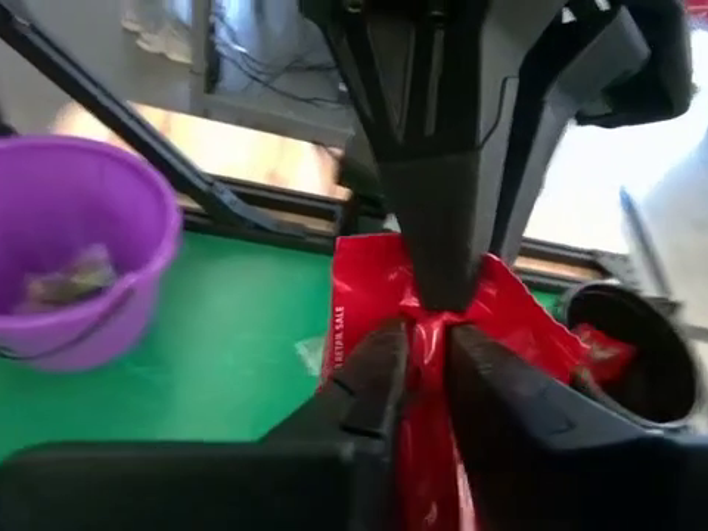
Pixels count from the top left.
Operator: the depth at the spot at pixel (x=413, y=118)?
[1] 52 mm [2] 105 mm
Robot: [2]
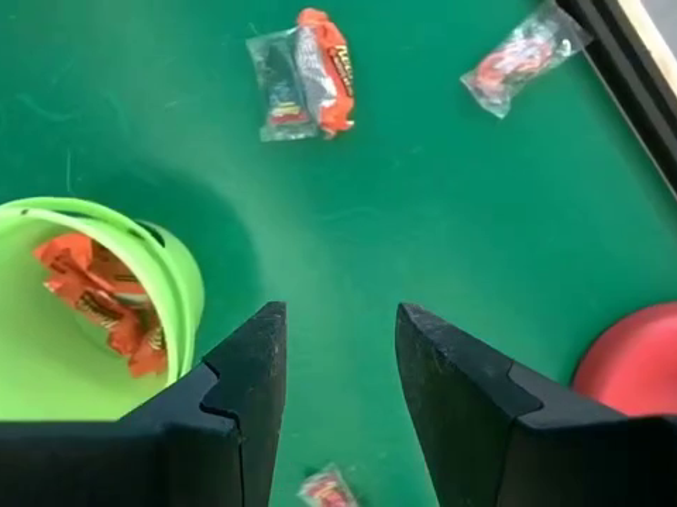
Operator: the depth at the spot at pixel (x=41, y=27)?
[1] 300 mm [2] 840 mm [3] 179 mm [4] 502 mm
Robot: [1]
